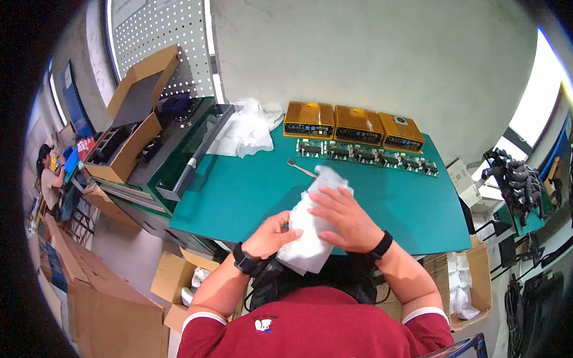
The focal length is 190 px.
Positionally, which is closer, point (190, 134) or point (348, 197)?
point (348, 197)

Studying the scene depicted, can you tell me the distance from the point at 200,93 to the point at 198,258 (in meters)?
0.802

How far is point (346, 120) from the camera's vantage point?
63.5cm

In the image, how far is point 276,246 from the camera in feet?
1.039

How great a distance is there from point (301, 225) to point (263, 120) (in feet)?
1.706

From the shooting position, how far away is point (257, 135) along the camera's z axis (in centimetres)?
66.8

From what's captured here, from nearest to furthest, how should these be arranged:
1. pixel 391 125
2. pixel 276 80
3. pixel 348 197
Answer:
pixel 348 197
pixel 391 125
pixel 276 80

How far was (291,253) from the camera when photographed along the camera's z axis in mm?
335

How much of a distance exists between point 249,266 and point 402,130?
0.707 m

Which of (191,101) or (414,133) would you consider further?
(191,101)

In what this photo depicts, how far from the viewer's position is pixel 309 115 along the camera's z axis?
0.659m

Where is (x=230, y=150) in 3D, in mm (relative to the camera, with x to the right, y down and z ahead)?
(-193, -100, 616)

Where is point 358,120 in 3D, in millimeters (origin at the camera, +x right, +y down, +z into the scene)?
(268, -226, 637)

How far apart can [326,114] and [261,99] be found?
1.011 feet

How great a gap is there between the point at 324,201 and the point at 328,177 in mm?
58

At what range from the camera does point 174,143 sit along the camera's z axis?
1.671 ft

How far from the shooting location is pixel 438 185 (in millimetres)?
509

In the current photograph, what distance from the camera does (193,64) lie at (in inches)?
22.25

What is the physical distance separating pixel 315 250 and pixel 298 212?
81mm

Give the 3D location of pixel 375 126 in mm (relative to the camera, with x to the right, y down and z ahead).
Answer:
(327, -200, 613)

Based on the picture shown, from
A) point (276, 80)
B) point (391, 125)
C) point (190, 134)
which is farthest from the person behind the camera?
point (276, 80)

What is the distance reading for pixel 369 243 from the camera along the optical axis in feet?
0.900

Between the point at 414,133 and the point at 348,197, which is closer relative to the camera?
the point at 348,197
